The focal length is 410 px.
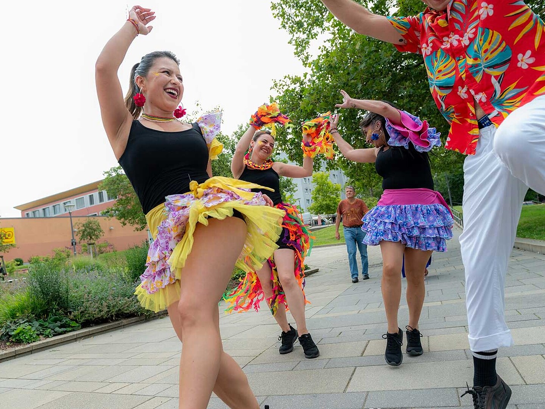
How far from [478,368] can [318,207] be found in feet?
177

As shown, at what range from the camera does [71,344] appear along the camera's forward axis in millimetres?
6160

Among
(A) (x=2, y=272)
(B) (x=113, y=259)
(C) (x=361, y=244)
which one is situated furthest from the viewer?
(A) (x=2, y=272)

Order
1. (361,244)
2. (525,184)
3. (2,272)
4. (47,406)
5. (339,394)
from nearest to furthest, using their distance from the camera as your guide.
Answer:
(525,184) < (339,394) < (47,406) < (361,244) < (2,272)

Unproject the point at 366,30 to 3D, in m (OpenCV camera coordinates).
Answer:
(0.54, -1.00, 2.37)

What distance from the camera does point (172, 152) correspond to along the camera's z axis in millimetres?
2131

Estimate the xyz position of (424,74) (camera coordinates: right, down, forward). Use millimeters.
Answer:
(3983, -3417, 10844)

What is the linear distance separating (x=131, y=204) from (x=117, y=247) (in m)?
13.1

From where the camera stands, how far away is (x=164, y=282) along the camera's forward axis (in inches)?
80.9

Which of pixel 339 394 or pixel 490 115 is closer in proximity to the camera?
pixel 490 115

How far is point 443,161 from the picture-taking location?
749 inches

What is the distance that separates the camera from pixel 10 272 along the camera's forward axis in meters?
21.5

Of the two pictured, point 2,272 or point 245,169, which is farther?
point 2,272

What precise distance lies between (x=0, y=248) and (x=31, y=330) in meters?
23.5

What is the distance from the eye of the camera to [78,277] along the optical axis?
805 centimetres

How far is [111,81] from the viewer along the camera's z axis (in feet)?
6.44

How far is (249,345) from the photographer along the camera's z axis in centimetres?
449

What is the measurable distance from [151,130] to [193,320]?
1030 mm

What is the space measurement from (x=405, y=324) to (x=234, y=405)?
2655mm

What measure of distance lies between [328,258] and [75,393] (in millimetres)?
14214

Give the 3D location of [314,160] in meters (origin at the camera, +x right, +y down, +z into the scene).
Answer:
(1.37, -1.43, 13.44)

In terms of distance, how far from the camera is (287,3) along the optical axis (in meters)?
15.6

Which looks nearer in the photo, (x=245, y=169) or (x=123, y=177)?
(x=245, y=169)
